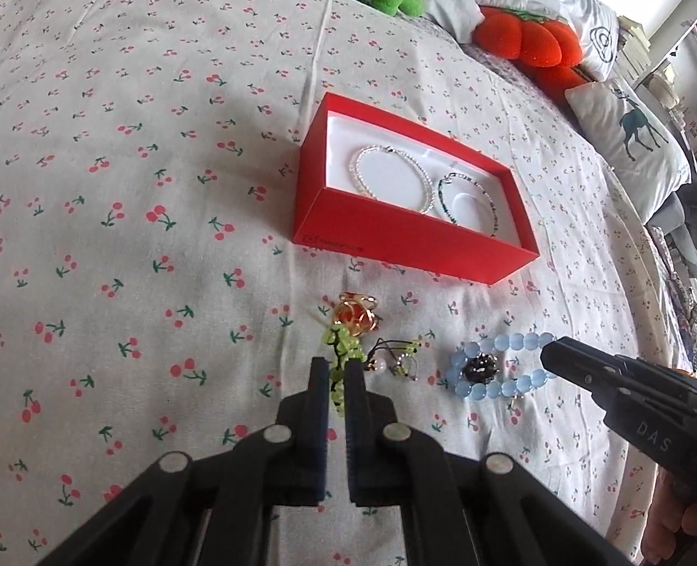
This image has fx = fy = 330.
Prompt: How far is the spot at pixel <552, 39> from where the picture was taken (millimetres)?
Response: 544 millimetres

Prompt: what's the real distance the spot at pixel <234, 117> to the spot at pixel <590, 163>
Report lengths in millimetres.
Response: 633 millimetres

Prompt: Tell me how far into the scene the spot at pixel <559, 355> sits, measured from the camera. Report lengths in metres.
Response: 0.165 metres

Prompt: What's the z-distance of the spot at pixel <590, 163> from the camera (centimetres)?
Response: 49.6 centimetres

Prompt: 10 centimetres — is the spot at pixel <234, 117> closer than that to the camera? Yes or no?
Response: No

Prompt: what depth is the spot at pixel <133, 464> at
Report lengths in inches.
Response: 4.5 inches

